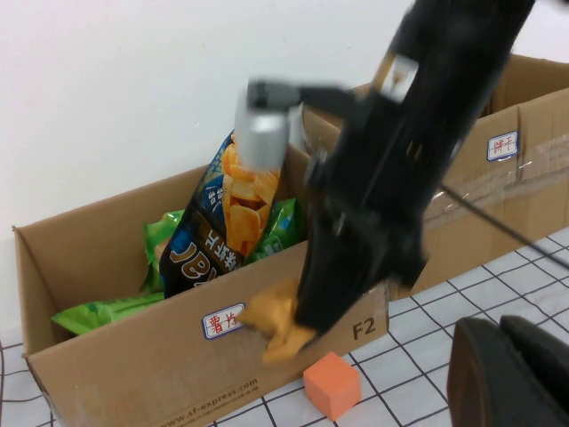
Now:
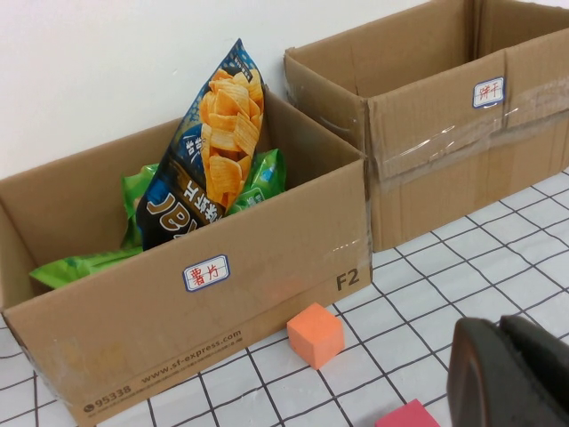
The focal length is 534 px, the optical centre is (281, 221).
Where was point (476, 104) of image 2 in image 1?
[490, 157]
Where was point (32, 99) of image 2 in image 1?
[61, 149]
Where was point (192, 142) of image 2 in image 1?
[214, 193]
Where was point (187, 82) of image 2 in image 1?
[209, 133]
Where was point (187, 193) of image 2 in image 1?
[207, 242]
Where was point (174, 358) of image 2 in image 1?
[190, 407]
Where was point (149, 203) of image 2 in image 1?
[172, 252]
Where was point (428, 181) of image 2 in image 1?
[443, 232]
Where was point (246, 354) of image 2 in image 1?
[262, 403]
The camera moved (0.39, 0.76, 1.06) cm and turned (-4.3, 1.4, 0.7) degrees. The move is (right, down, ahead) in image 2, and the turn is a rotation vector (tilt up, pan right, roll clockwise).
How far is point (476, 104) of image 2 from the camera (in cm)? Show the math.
Match in image 1: (490, 157)
Lens distortion: small
Corrected for the turn = (490, 157) rotated by (4.3, -1.4, -0.7) degrees = (476, 114)
Disparity in y = 114 - 104 = 10 px
Pixels from centre = 114 - 221 = -107 px
Depth = (focal length * move down - pixels from centre * move ahead) / disparity = (534 * 0.76 - (-107) * 1.06) / 10 = (405.84 - (-113.42)) / 10 = 519.26 / 10 = 51.9 cm
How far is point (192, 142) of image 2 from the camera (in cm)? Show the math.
Match in image 1: (214, 193)
Lens distortion: small
Corrected for the turn = (214, 193) rotated by (4.3, -1.4, -0.7) degrees = (200, 153)
Disparity in y = 153 - 142 = 11 px
Pixels from centre = 153 - 221 = -68 px
Depth = (focal length * move down - pixels from centre * move ahead) / disparity = (534 * 0.76 - (-68) * 1.06) / 11 = (405.84 - (-72.08)) / 11 = 477.92 / 11 = 43.4 cm
